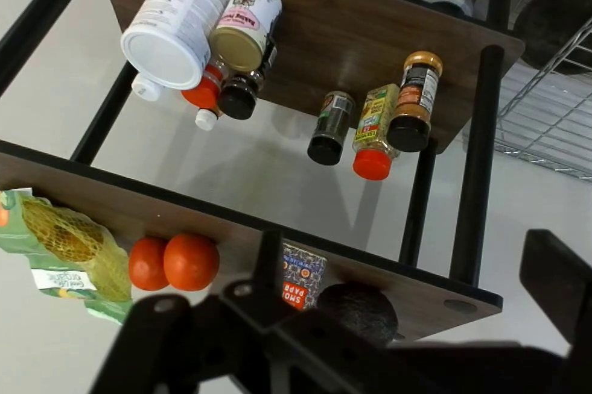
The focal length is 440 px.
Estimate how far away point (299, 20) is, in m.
0.625
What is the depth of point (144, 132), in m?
0.909
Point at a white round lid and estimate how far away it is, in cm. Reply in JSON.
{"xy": [147, 88], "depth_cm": 61.9}
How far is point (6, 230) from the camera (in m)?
0.485
